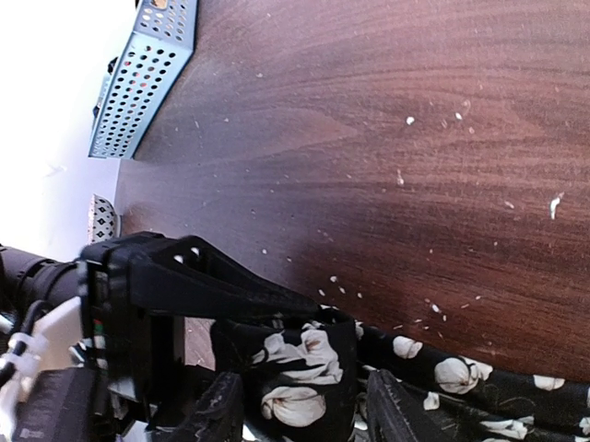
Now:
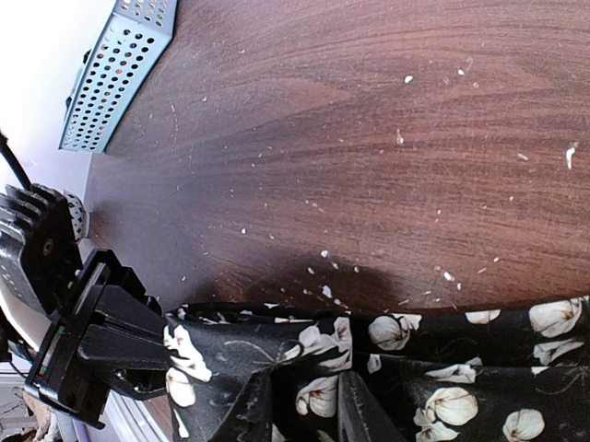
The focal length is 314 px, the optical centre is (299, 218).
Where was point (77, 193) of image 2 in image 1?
[108, 197]
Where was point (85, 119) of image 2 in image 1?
[112, 129]
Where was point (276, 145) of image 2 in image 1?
[292, 174]
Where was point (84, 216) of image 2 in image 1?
[115, 220]
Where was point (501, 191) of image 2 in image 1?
[486, 236]
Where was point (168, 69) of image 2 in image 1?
[190, 83]
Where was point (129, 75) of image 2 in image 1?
[153, 87]
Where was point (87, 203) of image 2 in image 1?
[117, 206]
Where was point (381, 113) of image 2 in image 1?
[384, 153]
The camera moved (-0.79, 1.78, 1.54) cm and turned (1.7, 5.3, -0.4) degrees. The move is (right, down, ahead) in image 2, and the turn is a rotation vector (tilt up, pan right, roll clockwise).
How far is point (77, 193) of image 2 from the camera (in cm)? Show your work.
Match in image 1: (108, 197)
Lens distortion: too large to triangulate
Depth by eye ≈ 57.8 cm
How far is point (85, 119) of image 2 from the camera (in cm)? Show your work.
Match in image 1: (112, 129)
Lens distortion: too large to triangulate
Depth by eye ≈ 36.1 cm
